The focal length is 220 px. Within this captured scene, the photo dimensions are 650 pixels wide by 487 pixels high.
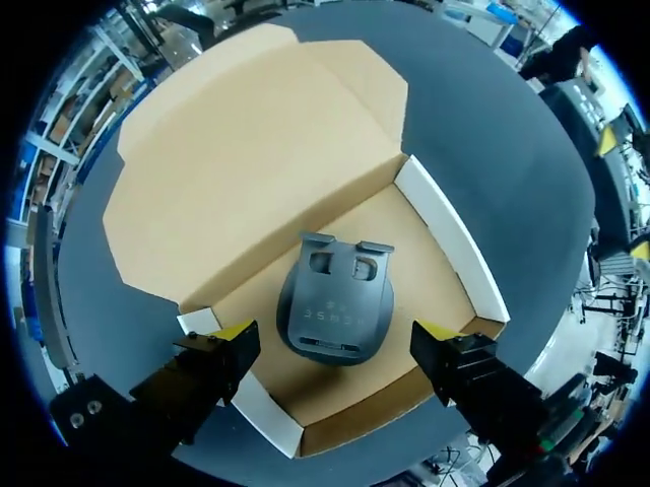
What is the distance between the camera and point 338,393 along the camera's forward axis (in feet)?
0.500

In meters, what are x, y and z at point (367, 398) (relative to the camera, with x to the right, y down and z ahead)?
(0.028, 0.127, 0.152)

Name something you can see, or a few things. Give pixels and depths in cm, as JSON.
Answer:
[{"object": "tray", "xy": [454, 255], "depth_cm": 15.3}, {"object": "stand", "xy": [335, 309], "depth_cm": 14.5}]

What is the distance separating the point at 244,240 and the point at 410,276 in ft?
0.411

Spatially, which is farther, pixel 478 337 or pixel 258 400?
pixel 258 400

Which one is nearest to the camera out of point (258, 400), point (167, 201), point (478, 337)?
point (478, 337)

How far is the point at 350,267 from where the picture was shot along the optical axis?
14.9 cm

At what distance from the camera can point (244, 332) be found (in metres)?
0.093

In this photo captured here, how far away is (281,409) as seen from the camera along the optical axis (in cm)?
15.2

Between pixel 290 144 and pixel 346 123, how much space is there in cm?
4.2

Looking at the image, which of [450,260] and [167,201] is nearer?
[167,201]

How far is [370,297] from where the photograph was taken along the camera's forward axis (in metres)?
0.146

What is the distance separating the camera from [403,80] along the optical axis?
123 millimetres

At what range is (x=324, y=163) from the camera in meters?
0.131

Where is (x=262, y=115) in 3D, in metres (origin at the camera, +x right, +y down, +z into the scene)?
(-0.051, -0.097, 0.124)

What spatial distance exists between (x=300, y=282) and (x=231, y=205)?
0.234ft

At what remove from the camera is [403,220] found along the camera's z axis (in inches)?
6.58

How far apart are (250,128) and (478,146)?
22.5cm
